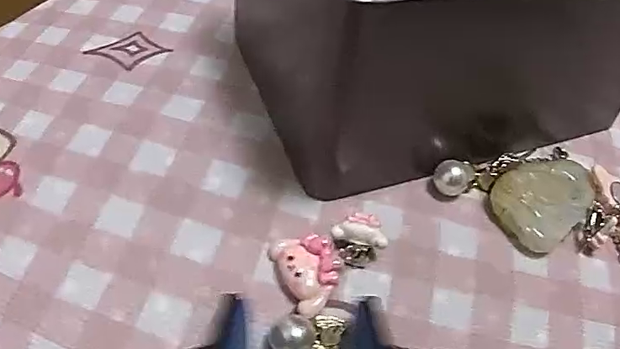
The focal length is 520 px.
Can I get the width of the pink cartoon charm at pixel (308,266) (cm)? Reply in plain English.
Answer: 1.7 centimetres or so.
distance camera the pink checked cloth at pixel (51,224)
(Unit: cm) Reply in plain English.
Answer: That's 14.0 centimetres.
